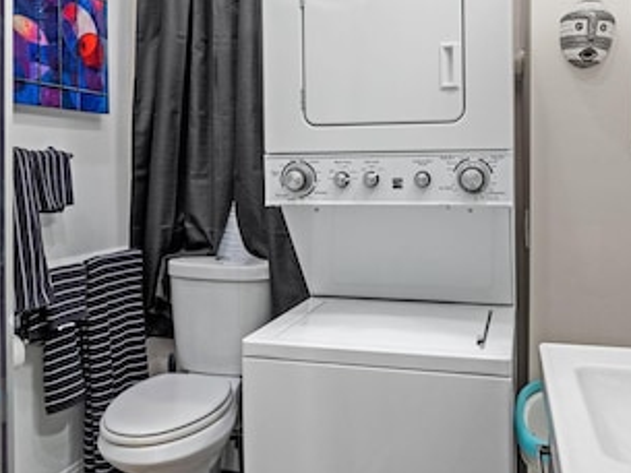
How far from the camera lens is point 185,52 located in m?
2.62

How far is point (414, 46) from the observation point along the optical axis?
6.04 ft

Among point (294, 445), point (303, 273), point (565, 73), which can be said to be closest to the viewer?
point (294, 445)

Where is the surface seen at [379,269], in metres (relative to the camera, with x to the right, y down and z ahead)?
(0.21, 0.11, 2.09)

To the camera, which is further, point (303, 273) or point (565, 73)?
point (303, 273)

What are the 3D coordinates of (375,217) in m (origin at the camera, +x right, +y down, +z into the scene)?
(0.19, -0.06, 2.02)

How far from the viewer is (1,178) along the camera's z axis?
762mm

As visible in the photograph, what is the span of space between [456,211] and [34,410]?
5.34 ft

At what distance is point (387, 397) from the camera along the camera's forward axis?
1567 mm

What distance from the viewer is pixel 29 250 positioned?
204 cm

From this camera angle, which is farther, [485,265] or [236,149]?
[236,149]

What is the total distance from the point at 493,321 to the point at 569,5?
1000 mm

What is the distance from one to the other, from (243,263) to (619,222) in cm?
133

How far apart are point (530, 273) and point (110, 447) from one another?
142 cm

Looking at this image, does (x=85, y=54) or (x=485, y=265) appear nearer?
(x=485, y=265)

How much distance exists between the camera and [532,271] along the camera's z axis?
203 cm

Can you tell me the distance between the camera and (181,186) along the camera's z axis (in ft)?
8.79

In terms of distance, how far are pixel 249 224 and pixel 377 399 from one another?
113cm

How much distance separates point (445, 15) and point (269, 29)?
53 centimetres

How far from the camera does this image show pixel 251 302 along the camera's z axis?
96.9 inches

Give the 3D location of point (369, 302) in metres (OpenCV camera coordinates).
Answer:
(0.18, 0.21, 2.11)

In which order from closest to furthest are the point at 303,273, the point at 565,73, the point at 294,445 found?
the point at 294,445 < the point at 565,73 < the point at 303,273

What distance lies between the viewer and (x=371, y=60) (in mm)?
1880
